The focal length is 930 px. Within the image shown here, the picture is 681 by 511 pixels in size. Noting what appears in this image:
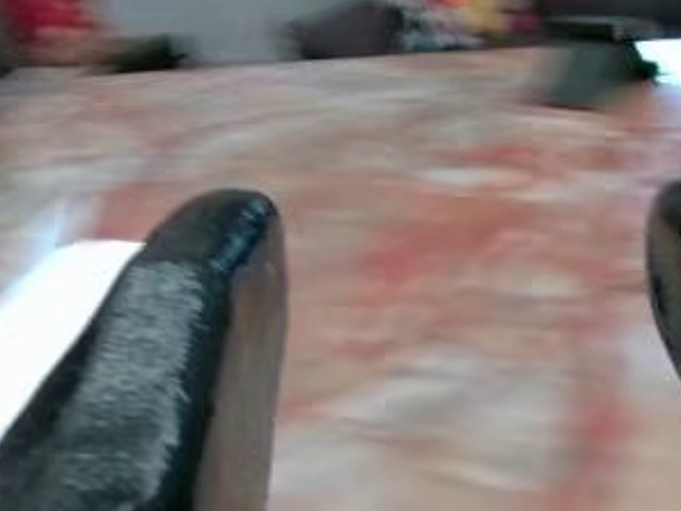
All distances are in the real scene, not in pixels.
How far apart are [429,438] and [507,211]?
0.752ft

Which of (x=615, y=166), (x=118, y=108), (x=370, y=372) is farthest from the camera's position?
(x=118, y=108)

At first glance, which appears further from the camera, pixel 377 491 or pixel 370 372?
pixel 370 372

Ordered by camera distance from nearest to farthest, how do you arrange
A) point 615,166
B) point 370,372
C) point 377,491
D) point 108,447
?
1. point 108,447
2. point 377,491
3. point 370,372
4. point 615,166

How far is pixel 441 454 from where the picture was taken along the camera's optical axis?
35.3 centimetres

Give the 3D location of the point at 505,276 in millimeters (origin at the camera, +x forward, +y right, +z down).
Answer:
(483, 85, 10)

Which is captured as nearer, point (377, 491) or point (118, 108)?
point (377, 491)

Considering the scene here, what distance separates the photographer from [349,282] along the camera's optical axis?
0.50 metres

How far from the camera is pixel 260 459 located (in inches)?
2.94

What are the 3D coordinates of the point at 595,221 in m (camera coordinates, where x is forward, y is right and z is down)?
(0.531, 0.145, -0.020)

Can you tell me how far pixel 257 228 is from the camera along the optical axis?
8.5cm

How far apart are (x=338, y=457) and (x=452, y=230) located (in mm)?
217

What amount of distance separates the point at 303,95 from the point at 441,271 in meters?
0.46

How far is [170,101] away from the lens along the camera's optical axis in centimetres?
96.5

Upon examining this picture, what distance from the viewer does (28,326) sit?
426 millimetres

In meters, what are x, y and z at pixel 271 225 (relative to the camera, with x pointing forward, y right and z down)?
(0.091, -0.007, -0.003)

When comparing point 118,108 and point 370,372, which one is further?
point 118,108

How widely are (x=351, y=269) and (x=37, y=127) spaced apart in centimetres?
56.0

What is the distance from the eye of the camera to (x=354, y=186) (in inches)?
25.15

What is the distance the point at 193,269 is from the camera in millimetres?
73

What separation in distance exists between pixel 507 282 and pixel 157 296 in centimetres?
41.7

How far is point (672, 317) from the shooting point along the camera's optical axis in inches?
3.62

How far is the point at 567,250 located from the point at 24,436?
460 mm
